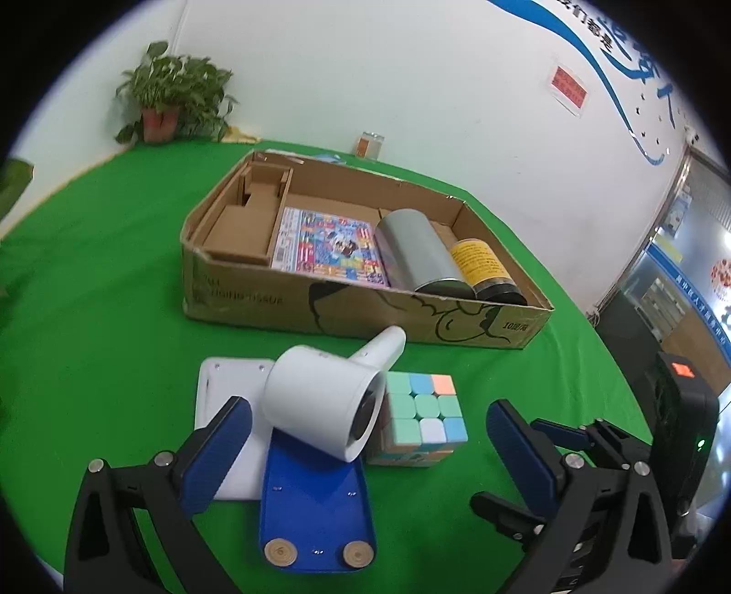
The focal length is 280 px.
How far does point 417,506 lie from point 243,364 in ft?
0.569

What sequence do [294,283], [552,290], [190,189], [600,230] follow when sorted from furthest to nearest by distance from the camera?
[600,230], [552,290], [190,189], [294,283]

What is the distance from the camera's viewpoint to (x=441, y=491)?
19.3cm

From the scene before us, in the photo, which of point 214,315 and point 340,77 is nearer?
point 214,315

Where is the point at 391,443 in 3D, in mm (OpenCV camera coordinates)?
(15, 78, 158)

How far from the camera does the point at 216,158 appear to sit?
576mm

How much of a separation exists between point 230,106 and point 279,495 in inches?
42.82

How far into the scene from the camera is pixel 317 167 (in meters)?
0.455

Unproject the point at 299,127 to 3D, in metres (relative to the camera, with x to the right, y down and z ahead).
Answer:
(-0.244, -0.681, 0.834)

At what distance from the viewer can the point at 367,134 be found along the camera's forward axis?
858mm

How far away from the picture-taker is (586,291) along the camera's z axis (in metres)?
1.645

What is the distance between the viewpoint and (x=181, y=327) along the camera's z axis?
22.2 cm

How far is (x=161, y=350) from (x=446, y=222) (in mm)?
558

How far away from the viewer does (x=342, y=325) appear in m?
0.260

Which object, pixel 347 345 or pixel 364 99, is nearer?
pixel 347 345

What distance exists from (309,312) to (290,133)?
3.028 feet

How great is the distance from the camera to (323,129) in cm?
85.2

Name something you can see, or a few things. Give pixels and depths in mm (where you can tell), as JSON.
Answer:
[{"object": "silver can", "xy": [420, 251], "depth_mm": 288}, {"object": "potted plant", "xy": [169, 101]}, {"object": "small jar", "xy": [368, 143], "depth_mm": 860}, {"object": "blue stapler-like case", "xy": [315, 498], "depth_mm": 130}, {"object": "pastel puzzle cube", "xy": [423, 418], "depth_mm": 173}, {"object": "colourful book", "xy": [328, 246], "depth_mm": 316}]
